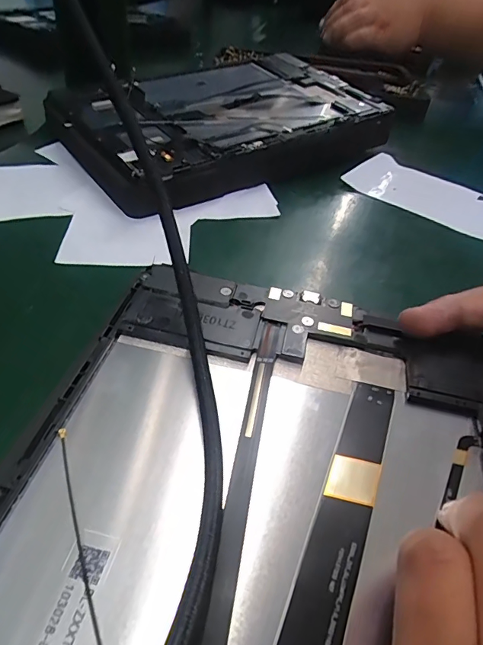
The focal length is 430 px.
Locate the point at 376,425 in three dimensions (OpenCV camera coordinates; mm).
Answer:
(46, 35, 148)

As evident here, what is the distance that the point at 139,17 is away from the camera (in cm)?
63.2

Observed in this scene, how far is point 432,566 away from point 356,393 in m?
0.075

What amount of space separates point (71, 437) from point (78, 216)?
173 mm

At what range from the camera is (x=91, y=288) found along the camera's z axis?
0.221 meters

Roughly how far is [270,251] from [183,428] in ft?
0.490

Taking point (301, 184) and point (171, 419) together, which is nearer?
point (171, 419)

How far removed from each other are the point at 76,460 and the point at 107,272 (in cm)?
12.5

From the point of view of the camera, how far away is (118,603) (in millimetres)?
104

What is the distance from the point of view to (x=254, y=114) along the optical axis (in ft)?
1.097

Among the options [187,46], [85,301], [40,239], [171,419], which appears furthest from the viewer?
[187,46]

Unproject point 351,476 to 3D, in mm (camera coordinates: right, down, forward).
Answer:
(32, 45, 129)

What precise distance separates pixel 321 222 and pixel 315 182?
0.053m

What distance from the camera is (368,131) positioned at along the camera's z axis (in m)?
0.355

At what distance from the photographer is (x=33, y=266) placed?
0.747ft

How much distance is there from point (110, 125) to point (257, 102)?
11.7 cm

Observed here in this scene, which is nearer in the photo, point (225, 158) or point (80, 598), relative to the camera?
point (80, 598)

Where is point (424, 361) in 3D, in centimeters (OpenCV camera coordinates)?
(7.0, 1.5, 16.6)

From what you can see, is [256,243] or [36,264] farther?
[256,243]

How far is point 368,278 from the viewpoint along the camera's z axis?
9.64 inches

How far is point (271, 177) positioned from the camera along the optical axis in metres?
0.311

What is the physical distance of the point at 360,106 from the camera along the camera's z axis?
14.13 inches

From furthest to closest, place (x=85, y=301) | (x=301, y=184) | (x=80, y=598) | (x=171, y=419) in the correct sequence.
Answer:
(x=301, y=184), (x=85, y=301), (x=171, y=419), (x=80, y=598)
